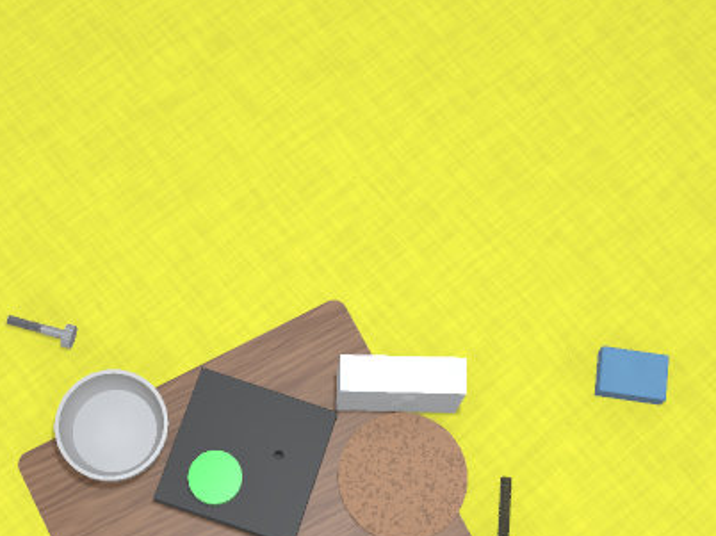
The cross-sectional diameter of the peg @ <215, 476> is 4.2 cm.
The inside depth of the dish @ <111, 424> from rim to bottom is 2.6 cm.
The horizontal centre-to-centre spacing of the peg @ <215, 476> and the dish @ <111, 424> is 9.2 cm.
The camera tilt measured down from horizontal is 73 degrees.
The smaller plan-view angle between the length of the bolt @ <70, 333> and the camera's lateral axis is 15 degrees.
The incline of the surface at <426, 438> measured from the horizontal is 0 degrees.
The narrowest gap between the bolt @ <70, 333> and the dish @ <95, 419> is 3.4 cm.
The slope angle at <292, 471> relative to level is 0 degrees.
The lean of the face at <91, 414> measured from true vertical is 89 degrees.
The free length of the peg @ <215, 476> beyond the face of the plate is 0.9 cm.
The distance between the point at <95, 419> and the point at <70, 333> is 7.2 cm.
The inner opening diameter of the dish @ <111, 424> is 8.2 cm.
